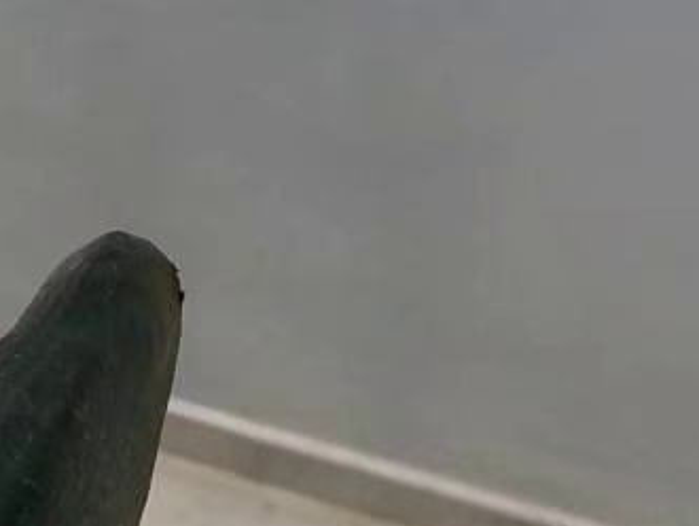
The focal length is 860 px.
[request] Which of these two is further from the camera: the spot at (331, 444), the spot at (346, 264)?
[reply] The spot at (331, 444).
[request] the spot at (369, 399) further than 200 cm from cam
[reply] No.
[request] Report the point-to-point distance between the spot at (346, 264) and the spot at (369, 399).
[reply] Roughly 17.1 cm.
